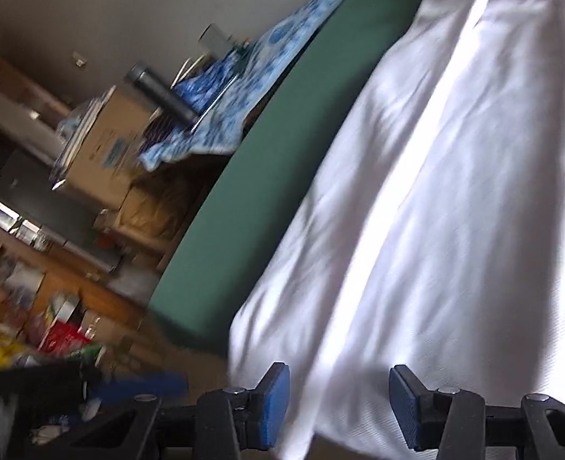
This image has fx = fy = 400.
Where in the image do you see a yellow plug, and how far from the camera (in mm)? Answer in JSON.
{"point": null, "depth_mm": null}
